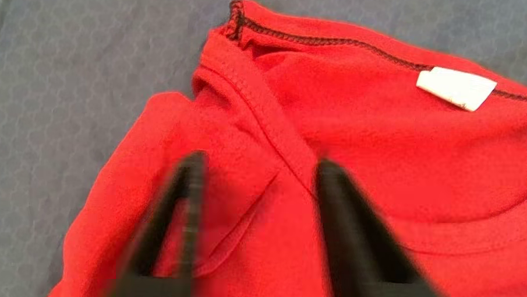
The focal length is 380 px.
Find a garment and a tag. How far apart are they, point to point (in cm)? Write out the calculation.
Garment: at (477, 179), depth ≈ 16.5 cm
Tag: at (459, 87), depth ≈ 16.5 cm
Offset in the image plane ≈ 4.1 cm
Depth offset = 16.5 − 16.5 = 0.0 cm
Total distance = √(offset in the image plane² + depth offset²) = √(4.1² + 0.0²) = 4.1 cm
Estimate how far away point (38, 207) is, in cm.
16.6
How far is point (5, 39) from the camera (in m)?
0.175
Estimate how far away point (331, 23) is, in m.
0.167
